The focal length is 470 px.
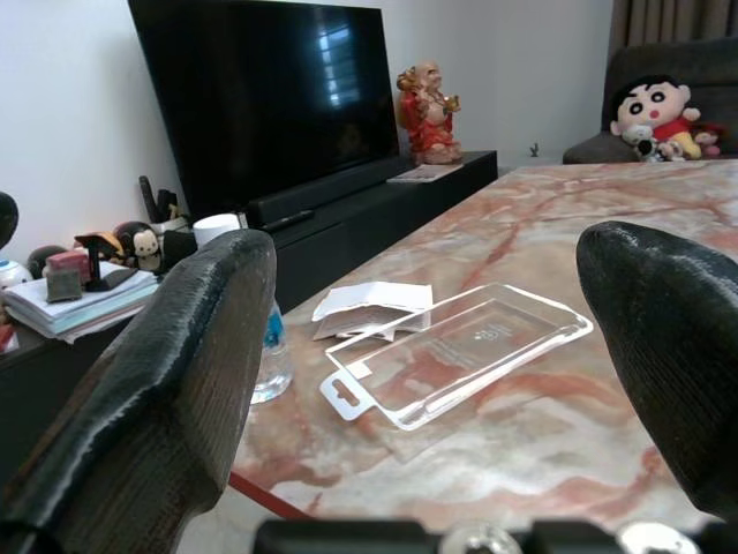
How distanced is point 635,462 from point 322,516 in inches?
6.38

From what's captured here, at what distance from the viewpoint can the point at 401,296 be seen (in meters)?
0.43

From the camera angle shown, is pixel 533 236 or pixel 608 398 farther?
pixel 533 236

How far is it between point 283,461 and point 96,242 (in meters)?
0.84

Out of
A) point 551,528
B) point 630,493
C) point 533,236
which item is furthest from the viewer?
point 533,236

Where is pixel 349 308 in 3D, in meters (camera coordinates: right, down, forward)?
(-0.015, 0.034, 0.399)

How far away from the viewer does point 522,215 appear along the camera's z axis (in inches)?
25.48

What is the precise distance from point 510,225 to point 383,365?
13.53 inches

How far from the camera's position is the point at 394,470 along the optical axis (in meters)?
0.26

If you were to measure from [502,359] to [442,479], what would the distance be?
0.11 m

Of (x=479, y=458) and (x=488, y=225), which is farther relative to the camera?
(x=488, y=225)

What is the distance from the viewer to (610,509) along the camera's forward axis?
0.707ft

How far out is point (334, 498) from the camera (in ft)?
0.80

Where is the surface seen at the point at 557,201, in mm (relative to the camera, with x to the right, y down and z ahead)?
(279, -100, 688)

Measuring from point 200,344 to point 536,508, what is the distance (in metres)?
0.22

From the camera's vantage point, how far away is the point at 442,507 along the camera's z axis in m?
0.23

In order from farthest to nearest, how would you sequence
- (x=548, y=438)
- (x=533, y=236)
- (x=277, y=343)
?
(x=533, y=236) → (x=277, y=343) → (x=548, y=438)

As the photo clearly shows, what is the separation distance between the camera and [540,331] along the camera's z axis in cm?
35.9

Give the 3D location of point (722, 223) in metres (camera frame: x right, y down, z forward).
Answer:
(0.392, -0.050, 0.515)

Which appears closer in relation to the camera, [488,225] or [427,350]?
[427,350]

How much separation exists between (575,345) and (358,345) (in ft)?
0.54

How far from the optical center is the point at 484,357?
0.34m

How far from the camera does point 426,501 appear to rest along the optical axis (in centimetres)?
23.4
